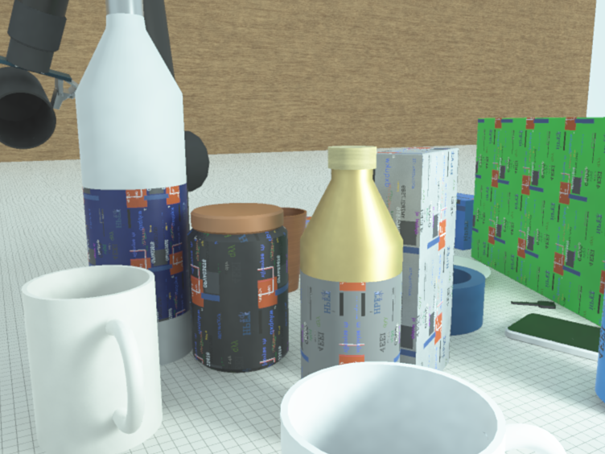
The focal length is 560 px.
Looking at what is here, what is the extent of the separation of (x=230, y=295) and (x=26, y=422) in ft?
0.558

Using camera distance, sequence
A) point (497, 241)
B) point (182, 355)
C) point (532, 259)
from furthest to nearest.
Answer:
point (497, 241), point (532, 259), point (182, 355)

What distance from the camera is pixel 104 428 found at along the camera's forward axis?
0.351m

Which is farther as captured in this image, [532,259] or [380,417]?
[532,259]

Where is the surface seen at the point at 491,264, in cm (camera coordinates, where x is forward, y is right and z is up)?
(79.9, 26.9, -5.3)

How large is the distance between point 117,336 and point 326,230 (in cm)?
13.7

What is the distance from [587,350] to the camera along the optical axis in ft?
1.621

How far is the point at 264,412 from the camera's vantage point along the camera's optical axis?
0.408 meters

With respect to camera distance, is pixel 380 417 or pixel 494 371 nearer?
pixel 380 417

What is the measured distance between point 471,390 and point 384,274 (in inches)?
4.08

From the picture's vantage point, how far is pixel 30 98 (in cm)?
87.6

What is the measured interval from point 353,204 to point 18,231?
37.65 inches

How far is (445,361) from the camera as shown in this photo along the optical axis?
0.478m

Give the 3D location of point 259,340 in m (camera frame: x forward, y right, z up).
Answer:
(0.466, -0.036, -0.095)

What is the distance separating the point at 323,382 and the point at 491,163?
61.0 cm

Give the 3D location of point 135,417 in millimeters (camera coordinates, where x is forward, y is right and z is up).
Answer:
(325, -97, -111)

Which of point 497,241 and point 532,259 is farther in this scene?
point 497,241

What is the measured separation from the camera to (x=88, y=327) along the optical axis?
33.7cm

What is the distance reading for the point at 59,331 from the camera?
1.103 feet

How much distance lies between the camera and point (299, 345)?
1.734ft

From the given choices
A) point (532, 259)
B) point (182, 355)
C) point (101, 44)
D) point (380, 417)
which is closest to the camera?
point (380, 417)

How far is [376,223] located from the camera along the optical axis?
1.097ft

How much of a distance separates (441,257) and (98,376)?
0.262 m
